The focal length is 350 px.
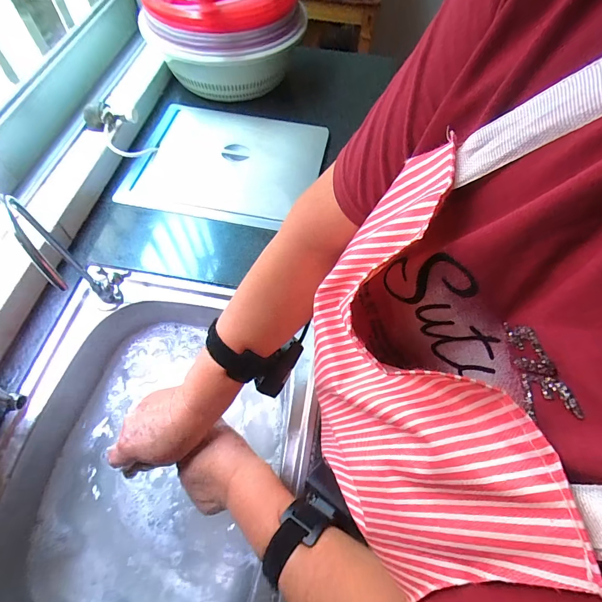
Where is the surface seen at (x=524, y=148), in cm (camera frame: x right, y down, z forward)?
(8.9, -6.1, 13.9)

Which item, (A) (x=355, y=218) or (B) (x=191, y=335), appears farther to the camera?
(B) (x=191, y=335)

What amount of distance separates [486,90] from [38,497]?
0.635 m

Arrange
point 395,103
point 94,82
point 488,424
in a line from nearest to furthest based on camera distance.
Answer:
point 488,424 → point 395,103 → point 94,82

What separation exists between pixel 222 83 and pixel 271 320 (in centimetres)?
58.0

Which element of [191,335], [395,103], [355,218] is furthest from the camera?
[191,335]

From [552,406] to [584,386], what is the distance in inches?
0.68

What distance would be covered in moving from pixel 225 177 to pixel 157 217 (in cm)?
13.8

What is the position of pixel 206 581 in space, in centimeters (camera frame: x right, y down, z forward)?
(-11.9, 35.2, 43.6)

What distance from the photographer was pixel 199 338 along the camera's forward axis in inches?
22.93

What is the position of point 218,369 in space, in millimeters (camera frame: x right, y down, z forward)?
(-81, 67, 340)

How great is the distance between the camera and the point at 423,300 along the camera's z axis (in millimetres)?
184

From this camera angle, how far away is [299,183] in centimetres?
61.8

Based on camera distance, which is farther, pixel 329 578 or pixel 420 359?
pixel 329 578

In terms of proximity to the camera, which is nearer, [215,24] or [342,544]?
[342,544]

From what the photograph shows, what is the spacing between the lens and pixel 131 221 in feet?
1.942

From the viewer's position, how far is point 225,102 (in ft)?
2.418

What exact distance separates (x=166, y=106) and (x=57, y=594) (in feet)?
2.713

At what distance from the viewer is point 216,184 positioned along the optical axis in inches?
24.03

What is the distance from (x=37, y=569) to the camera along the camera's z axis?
1.411 feet

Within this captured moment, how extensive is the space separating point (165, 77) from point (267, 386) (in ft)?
2.276

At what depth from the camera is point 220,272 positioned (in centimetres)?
54.8

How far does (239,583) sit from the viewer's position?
1.398 feet
